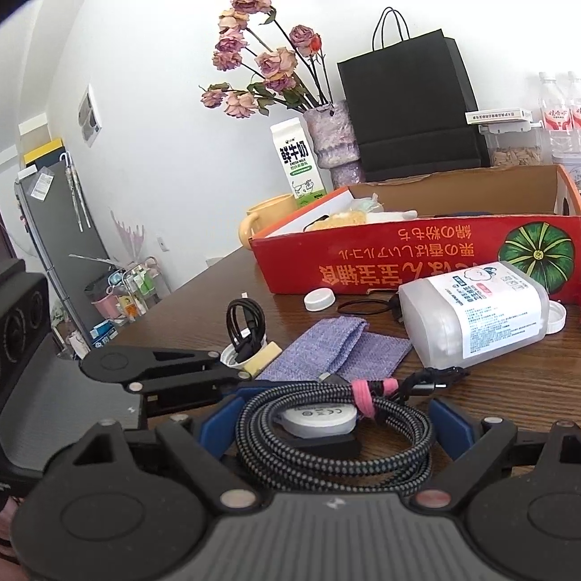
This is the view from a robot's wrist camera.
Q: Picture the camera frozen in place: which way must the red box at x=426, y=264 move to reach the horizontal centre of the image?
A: left
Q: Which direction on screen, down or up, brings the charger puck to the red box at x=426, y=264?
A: up
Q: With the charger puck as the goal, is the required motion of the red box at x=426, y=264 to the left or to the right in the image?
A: left
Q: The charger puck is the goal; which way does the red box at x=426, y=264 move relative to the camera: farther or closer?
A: closer
